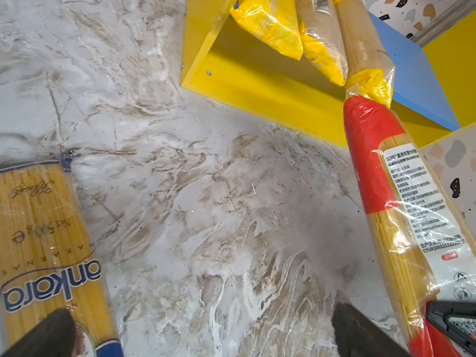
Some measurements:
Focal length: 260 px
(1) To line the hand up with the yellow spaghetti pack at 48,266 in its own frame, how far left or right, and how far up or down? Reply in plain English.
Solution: In gripper coordinates, pointing the fingers straight at the yellow spaghetti pack at 48,266 calls for a shift of 13.1 centimetres left and 7.6 centimetres down.
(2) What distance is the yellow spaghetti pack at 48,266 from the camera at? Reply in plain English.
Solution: The yellow spaghetti pack at 48,266 sits about 22.2 centimetres away.
